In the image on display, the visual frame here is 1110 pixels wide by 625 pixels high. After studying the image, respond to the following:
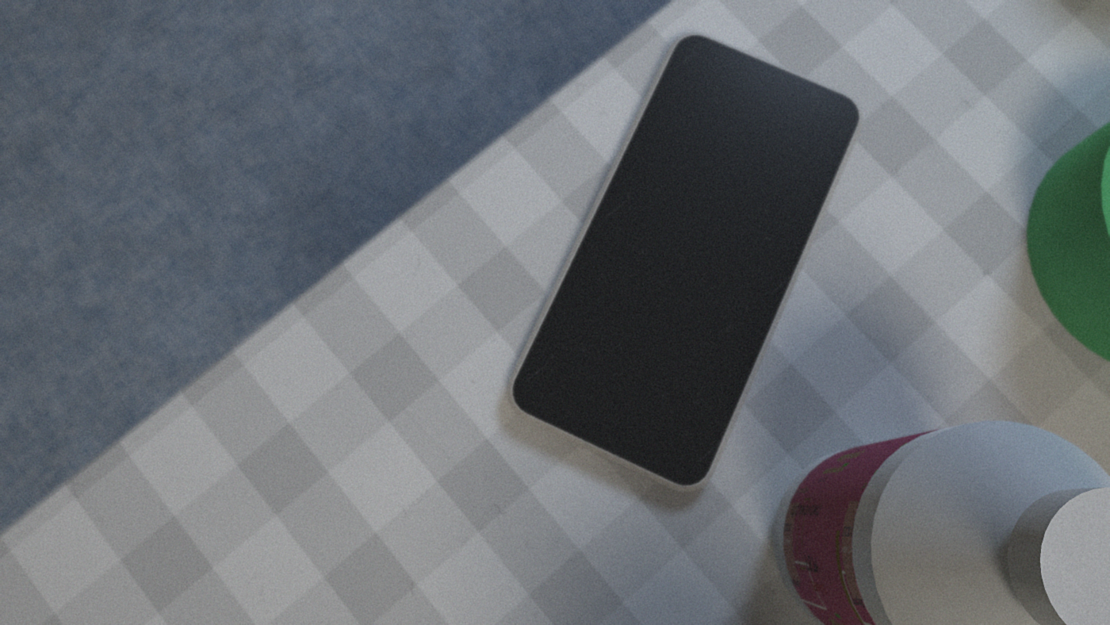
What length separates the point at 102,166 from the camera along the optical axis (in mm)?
1222

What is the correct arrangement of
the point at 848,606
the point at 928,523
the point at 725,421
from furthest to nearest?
1. the point at 725,421
2. the point at 848,606
3. the point at 928,523

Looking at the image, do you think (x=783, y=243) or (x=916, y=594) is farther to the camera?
(x=783, y=243)

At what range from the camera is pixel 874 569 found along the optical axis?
21.6cm

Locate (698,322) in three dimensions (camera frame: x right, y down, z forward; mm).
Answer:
(50, 3, 325)

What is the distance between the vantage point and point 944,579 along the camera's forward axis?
20.1cm

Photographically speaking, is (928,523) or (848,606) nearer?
(928,523)

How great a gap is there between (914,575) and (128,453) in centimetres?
25.6

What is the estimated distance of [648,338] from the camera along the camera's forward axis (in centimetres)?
32.3

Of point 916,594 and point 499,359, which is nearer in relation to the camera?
point 916,594

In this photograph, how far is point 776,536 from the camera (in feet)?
1.025

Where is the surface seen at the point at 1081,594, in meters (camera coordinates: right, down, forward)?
(0.097, 0.052, 0.172)

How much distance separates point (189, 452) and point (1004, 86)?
326 millimetres

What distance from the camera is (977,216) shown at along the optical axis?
341 mm

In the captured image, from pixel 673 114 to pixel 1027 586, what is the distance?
210 millimetres

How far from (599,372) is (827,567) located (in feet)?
0.333

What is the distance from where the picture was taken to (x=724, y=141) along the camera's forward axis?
338mm

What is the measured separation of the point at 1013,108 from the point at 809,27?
0.082 m

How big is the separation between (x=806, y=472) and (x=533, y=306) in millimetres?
110

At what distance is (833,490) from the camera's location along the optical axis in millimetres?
262

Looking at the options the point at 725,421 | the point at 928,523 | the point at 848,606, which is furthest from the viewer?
the point at 725,421

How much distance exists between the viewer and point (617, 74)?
0.353 metres

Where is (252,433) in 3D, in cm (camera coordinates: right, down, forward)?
(-10.5, 4.2, 32.6)
